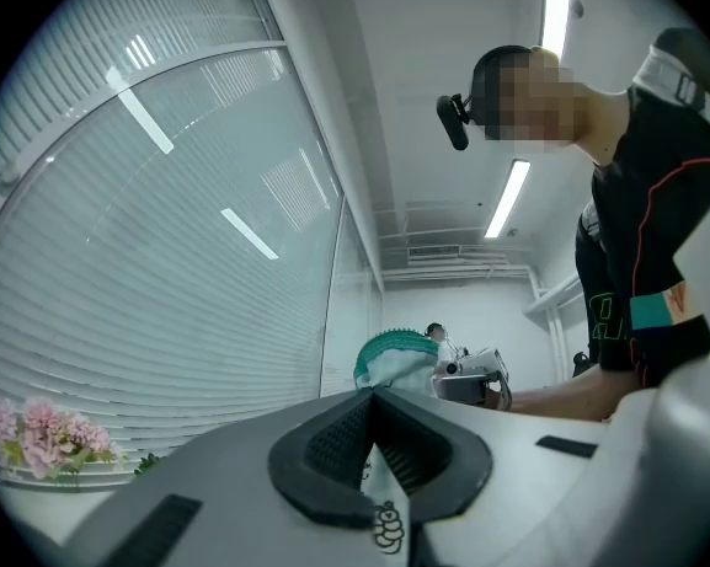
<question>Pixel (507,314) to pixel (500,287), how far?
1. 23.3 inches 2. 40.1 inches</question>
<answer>1</answer>
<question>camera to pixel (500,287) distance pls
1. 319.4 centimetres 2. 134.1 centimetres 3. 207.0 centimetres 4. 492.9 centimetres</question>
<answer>1</answer>
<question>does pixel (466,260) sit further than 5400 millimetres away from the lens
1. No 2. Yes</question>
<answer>1</answer>
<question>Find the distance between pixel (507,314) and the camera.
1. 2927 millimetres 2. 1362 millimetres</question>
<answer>1</answer>
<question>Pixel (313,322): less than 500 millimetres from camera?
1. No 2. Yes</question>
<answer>1</answer>
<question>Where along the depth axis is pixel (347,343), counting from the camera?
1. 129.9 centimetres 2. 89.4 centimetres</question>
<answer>1</answer>
